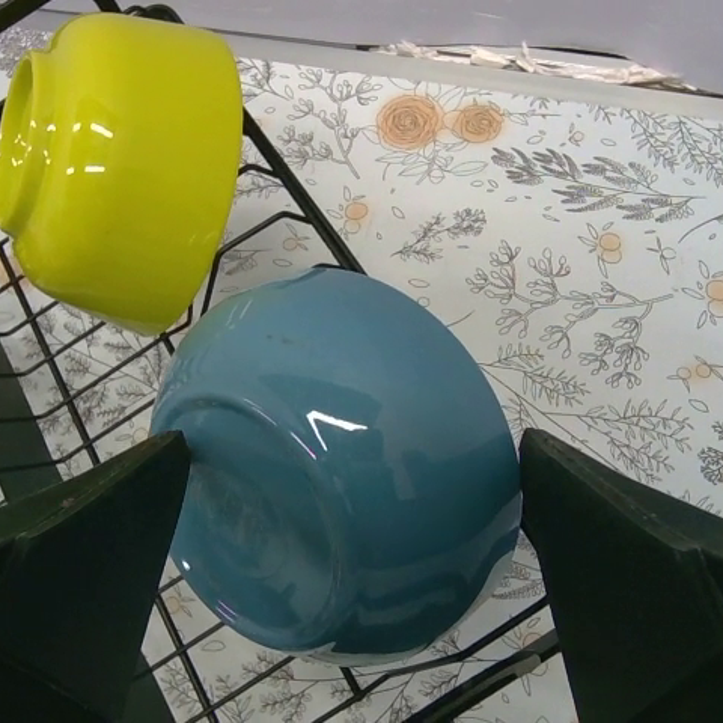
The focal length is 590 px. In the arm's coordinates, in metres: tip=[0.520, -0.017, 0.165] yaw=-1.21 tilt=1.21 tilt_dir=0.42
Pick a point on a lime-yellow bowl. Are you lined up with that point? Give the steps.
Lime-yellow bowl: at (116, 158)
Going straight down, the gripper lands at: (352, 444)
Gap right in the image ~ -0.065 m
Gap up in the image ~ 0.080 m
Image right, in the arm's axes = (cos(yaw), sin(yaw)) = (cos(-1.21), sin(-1.21)) = (0.353, -0.936)
Image up, in the arm's axes = (-sin(yaw), cos(yaw)) = (0.936, 0.353)
Move = gap right * image right + gap up * image up = -0.065 * (0.353, -0.936) + 0.080 * (0.936, 0.353) = (0.052, 0.089) m
Target = tip + move = (0.520, -0.017) + (0.052, 0.089) = (0.572, 0.072) m
Distance to move = sqrt(0.052**2 + 0.089**2) = 0.103 m
Lined up (within 0.02 m)? 0.103 >= 0.02, so no
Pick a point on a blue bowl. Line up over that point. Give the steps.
Blue bowl: at (342, 452)
Going straight down, the gripper lands at: (352, 444)
Gap right in the image ~ 0.002 m
Gap up in the image ~ -0.006 m
Image right, in the arm's axes = (cos(yaw), sin(yaw)) = (cos(-1.21), sin(-1.21)) = (0.353, -0.936)
Image up, in the arm's axes = (-sin(yaw), cos(yaw)) = (0.936, 0.353)
Move = gap right * image right + gap up * image up = 0.002 * (0.353, -0.936) + (-0.006) * (0.936, 0.353) = (-0.005, -0.004) m
Target = tip + move = (0.520, -0.017) + (-0.005, -0.004) = (0.515, -0.021) m
Distance to move = sqrt((-0.005)**2 + (-0.004)**2) = 0.006 m
Already lined up (within 0.02 m)? 0.006 < 0.02, so yes
